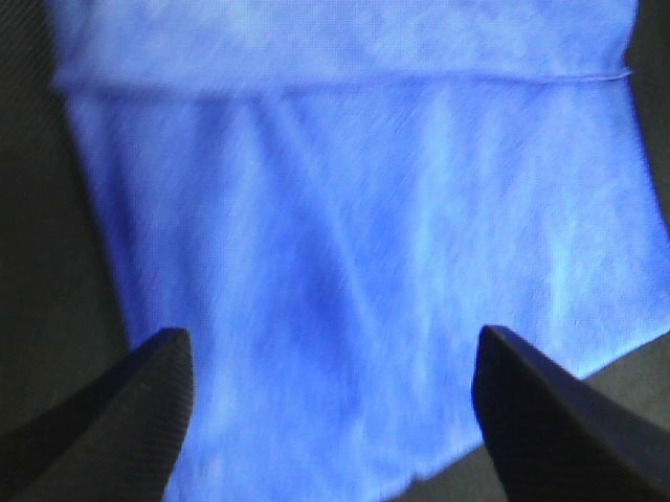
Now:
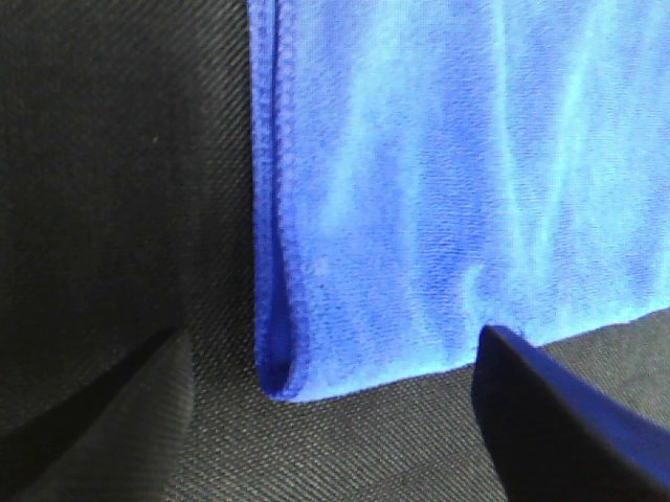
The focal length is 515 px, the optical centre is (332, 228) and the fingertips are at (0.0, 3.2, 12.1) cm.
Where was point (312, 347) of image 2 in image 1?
out of view
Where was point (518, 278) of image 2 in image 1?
[402, 420]
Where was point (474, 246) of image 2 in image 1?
[355, 404]
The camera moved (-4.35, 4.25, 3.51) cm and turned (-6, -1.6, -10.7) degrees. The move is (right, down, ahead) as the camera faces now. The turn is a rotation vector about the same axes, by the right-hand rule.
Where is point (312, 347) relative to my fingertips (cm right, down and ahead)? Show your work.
Same point in image 1: out of view, so can't triangulate
Depth ≈ 14.2 cm
Right of the camera = (x - centre x) · depth / focal length = (312 - 332) · 14.2 / 515 = -0.6 cm
Down from the camera = (y - centre y) · depth / focal length = (347 - 228) · 14.2 / 515 = 3.3 cm
Offset = (right, down, depth) - fingertips = (-0.6, 3.3, 14.2) - (0.0, 3.2, 12.1) = (-0.6, 0.1, 2.1) cm
If I closed now, would that point be between the fingertips? no
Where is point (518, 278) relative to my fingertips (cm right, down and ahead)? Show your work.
Same point in image 1: (402, 420)
Lens distortion: small
Without the rotation = (402, 420) rotated by (6, 1.6, 10.7) degrees = (383, 372)
Shift in x = 383 - 518 = -135 px
Pixels from centre = 383 - 332 = 51 px
Depth = (focal length · move right - pixels from centre · move ahead) / shift = (515 · (-4.35) - 51 · 3.51) / (-135) = (-2240.25 - 179.01) / (-135) = -2419.26 / (-135) = 17.9 cm
Right of the camera = (x - centre x) · depth / focal length = (518 - 332) · 17.9 / 515 = 6.5 cm
Down from the camera = (y - centre y) · depth / focal length = (278 - 228) · 17.9 / 515 = 1.7 cm
Offset = (right, down, depth) - fingertips = (6.5, 1.7, 17.9) - (0.0, 3.2, 12.1) = (6.5, -1.5, 5.8) cm
If I closed now, would that point be between the fingertips? no
